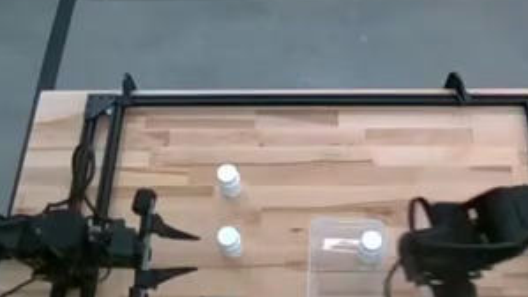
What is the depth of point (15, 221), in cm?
85.8
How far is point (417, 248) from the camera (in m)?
0.67
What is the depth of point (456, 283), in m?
0.79
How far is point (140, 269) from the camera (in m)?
0.87
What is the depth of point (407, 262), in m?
0.71
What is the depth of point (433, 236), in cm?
67.3
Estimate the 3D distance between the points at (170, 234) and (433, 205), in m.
0.41
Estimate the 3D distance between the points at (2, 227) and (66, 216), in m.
0.14
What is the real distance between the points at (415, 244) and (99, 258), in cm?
48.3
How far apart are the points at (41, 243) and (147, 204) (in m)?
0.16
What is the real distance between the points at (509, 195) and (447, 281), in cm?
20.0
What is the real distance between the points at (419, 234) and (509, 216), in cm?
10.4
